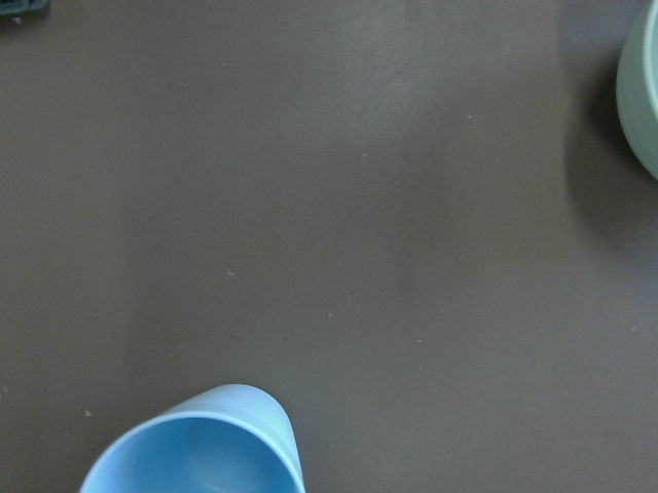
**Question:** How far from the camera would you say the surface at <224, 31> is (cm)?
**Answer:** Around 25.5 centimetres

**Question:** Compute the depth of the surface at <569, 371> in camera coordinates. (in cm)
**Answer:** Around 24.9 centimetres

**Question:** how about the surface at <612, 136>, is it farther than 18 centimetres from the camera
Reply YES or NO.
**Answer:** YES

